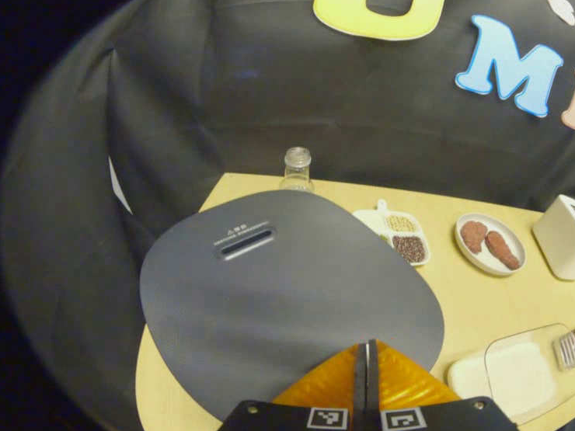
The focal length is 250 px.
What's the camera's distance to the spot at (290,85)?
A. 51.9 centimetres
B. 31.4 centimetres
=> A.
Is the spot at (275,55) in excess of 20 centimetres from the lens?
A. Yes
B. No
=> A.
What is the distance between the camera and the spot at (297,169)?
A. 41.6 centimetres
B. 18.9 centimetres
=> A.
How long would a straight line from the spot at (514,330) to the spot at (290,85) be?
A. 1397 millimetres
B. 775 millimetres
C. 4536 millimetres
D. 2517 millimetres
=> B.
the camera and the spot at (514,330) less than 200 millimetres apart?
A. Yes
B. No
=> B.
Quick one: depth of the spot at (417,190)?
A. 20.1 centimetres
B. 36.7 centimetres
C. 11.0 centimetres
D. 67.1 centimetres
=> D.
